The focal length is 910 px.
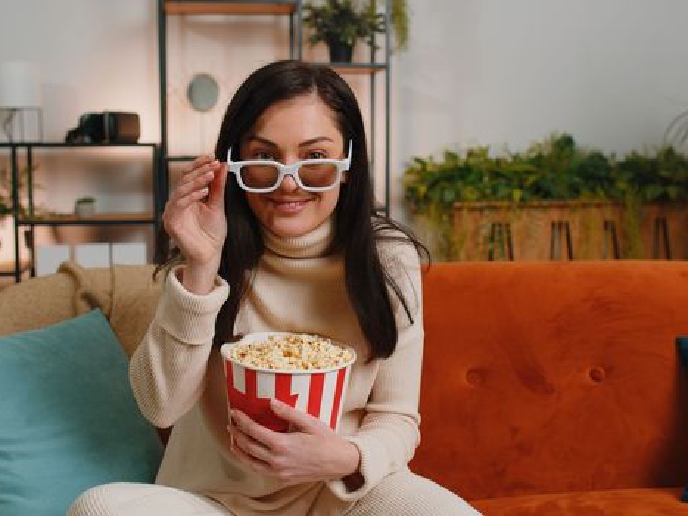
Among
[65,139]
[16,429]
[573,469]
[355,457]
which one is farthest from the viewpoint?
[65,139]

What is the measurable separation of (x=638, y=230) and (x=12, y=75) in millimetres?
2599

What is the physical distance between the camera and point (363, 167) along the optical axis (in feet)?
5.02

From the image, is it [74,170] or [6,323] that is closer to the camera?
[6,323]

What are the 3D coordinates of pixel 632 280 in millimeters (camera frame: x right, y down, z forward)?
(629, 50, 1990)

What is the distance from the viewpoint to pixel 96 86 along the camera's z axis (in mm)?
3826

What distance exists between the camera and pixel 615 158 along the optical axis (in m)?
4.13

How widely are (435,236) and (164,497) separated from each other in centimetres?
257

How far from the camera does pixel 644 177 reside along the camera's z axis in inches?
151

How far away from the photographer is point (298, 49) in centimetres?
369

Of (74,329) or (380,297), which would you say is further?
(74,329)

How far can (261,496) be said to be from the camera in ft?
4.81

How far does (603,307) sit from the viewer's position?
1974 millimetres

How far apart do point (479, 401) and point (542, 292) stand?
274 mm

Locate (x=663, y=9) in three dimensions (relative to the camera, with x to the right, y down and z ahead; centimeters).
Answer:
(146, -113, 418)

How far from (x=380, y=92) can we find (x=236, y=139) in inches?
105

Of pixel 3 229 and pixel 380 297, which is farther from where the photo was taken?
pixel 3 229

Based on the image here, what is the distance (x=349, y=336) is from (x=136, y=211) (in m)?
2.58

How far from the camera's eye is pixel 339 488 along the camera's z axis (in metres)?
1.36

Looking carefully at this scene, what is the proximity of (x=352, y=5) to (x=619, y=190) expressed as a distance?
1355mm

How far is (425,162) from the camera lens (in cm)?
391

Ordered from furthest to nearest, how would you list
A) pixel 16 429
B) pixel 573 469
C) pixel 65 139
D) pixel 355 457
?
pixel 65 139
pixel 573 469
pixel 16 429
pixel 355 457

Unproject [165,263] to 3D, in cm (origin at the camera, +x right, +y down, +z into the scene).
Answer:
(-31, 1, 156)
